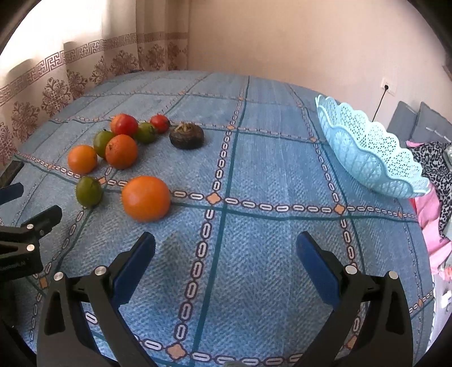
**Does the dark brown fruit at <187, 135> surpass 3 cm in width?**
yes

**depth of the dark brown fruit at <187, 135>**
Somewhere near 18.8 cm.

